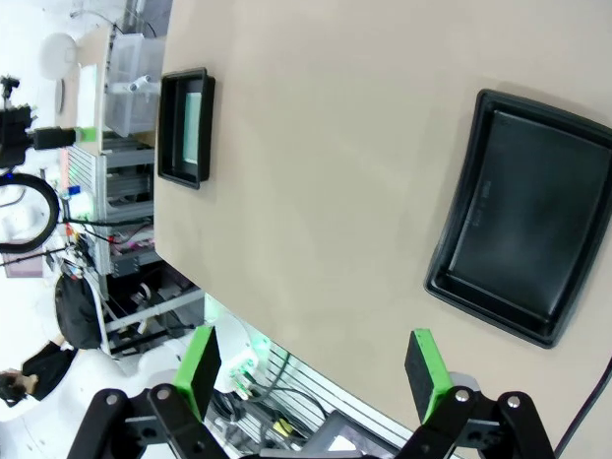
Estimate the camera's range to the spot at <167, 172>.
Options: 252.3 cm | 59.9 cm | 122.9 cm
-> 59.9 cm
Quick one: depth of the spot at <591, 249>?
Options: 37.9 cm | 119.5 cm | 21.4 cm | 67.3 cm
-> 21.4 cm
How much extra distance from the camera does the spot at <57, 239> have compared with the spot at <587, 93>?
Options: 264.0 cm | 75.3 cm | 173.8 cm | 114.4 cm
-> 173.8 cm
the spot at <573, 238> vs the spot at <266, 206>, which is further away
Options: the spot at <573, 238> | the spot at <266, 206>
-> the spot at <266, 206>
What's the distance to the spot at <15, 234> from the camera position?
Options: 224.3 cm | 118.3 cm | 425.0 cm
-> 118.3 cm
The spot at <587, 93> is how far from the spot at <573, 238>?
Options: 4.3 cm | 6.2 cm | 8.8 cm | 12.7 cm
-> 12.7 cm
